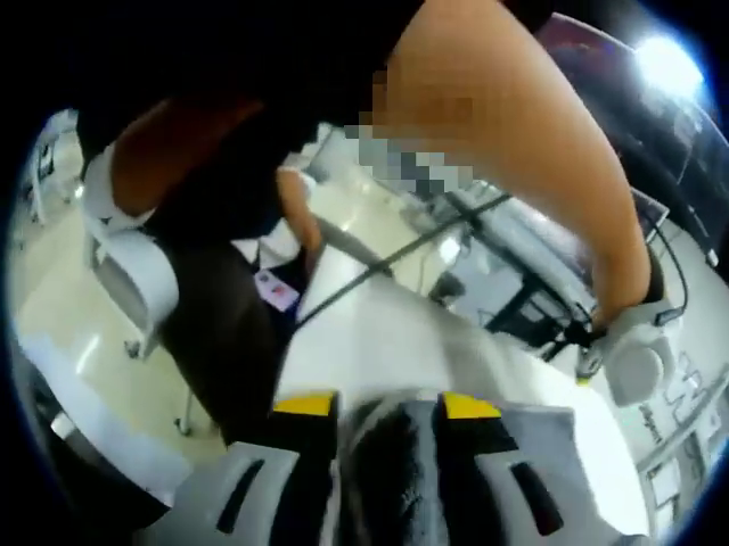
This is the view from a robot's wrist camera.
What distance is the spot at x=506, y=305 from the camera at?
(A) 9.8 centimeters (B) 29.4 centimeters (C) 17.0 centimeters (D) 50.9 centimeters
(D) 50.9 centimeters

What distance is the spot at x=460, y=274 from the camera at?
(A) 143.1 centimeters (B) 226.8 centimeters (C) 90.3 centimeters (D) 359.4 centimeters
(B) 226.8 centimeters

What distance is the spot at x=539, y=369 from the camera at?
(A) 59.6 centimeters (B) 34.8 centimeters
(B) 34.8 centimeters

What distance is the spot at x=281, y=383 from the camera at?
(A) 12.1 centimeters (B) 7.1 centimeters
(A) 12.1 centimeters

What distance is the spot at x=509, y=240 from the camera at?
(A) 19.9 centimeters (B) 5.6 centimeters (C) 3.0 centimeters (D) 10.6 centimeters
(A) 19.9 centimeters

